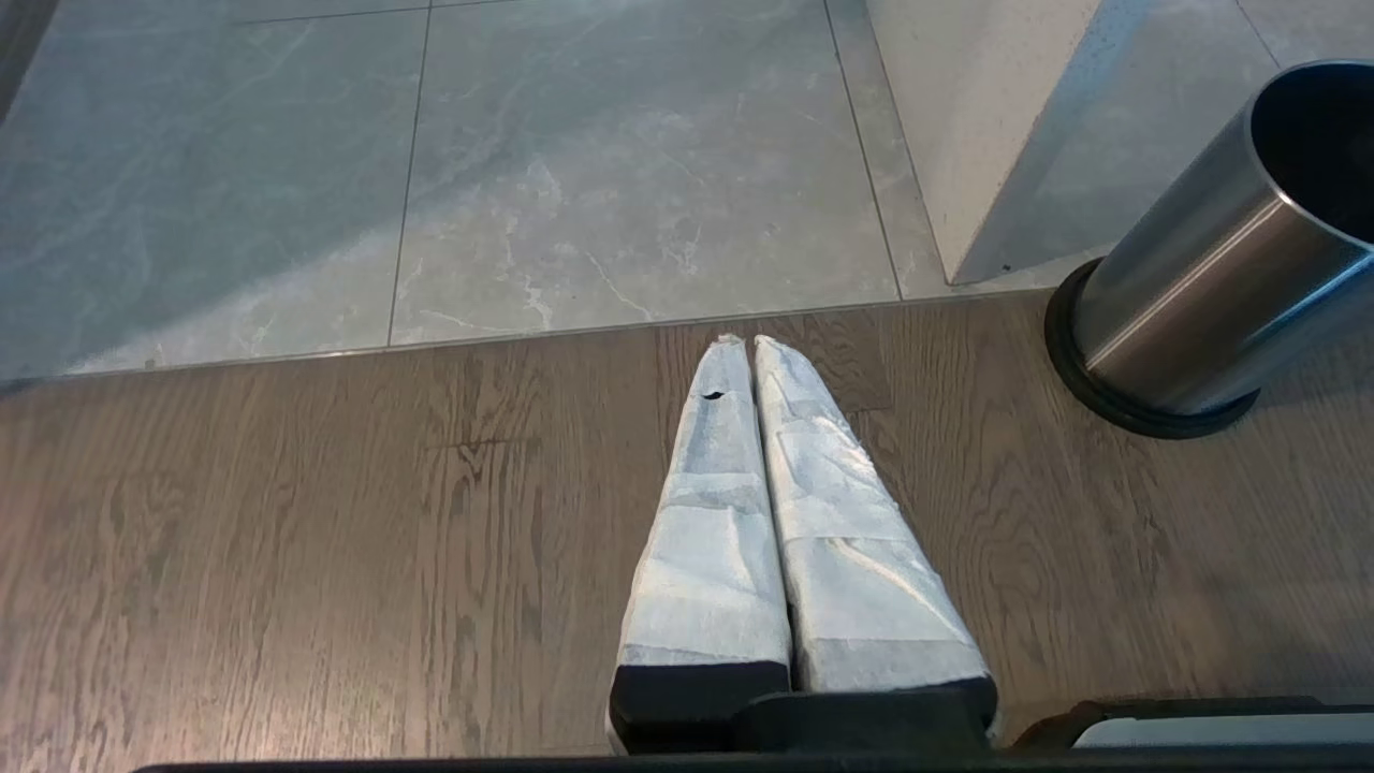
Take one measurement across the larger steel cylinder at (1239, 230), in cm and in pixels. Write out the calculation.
True span ≈ 17.3 cm
Opposite edges: (1183, 173), (1338, 331)
Apparent span = √((1338 − 1183)² + (331 − 173)²) = 221 px
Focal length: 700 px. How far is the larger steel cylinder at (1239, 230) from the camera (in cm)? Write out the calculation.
Depth = focal length × true span / apparent span = 700 × 17.3 / 221 = 54.8 cm
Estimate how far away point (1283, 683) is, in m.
0.626
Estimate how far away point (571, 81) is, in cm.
100.0
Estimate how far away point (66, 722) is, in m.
0.657
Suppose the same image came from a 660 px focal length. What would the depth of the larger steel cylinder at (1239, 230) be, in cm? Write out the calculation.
Depth = focal length × true span / apparent span = 660 × 17.3 / 221 = 51.7 cm
